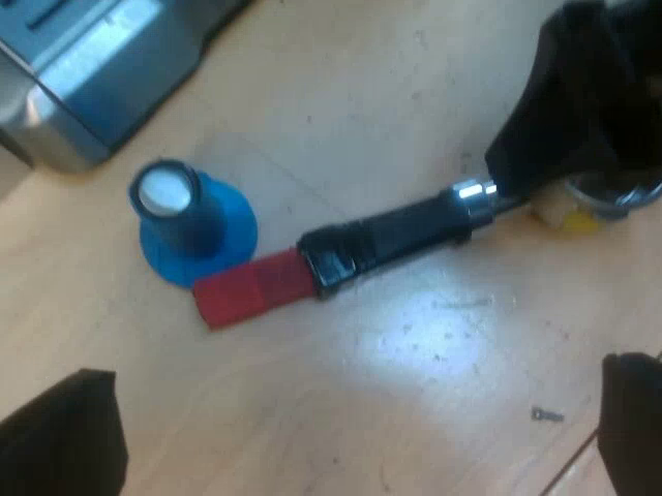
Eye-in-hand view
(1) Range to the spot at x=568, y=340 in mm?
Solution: 277 mm.
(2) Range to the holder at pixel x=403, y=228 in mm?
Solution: 259 mm.
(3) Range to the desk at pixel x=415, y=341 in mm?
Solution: 276 mm.
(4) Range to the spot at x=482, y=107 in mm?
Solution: 298 mm.
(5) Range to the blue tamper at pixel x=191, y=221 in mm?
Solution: 223 mm.
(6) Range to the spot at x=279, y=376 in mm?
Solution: 272 mm.
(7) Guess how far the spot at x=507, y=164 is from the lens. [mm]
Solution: 245 mm.
